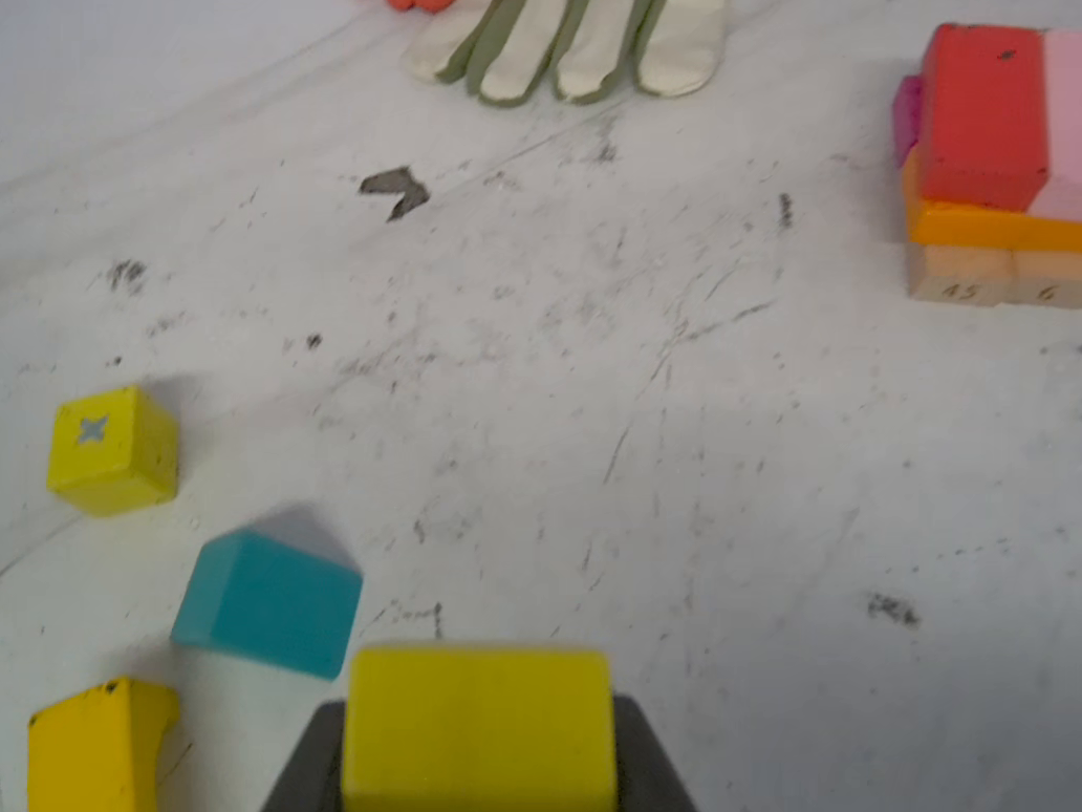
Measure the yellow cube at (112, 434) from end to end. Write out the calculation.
Physical size ≈ 4.0 cm
Endpoints: (112, 390), (112, 515)
Apparent size = 515 − 390 = 125 px
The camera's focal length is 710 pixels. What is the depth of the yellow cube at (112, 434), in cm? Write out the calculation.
Distance from the camera = focal length × physical size ÷ apparent size = 710 × 4.0 ÷ 125 = 22.7 cm
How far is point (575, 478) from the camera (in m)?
0.226
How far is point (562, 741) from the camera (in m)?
0.073
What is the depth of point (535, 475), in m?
0.229
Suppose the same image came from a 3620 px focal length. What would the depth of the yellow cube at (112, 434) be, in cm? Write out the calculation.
Distance from the camera = focal length × physical size ÷ apparent size = 3620 × 4.0 ÷ 125 = 115.8 cm
